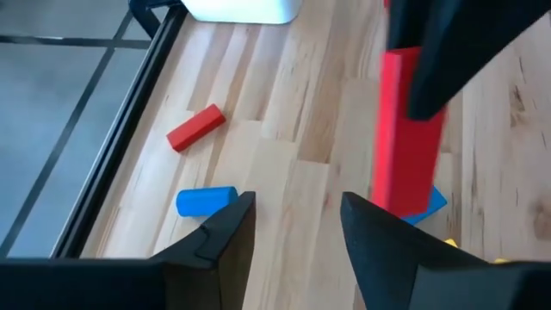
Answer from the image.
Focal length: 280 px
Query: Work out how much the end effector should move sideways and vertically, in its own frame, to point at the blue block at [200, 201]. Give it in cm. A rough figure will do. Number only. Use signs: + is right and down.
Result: (-9, 9)
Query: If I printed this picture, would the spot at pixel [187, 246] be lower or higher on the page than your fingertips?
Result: Lower
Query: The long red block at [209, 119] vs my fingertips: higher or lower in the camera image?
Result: Higher
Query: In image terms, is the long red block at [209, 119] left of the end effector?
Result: Yep
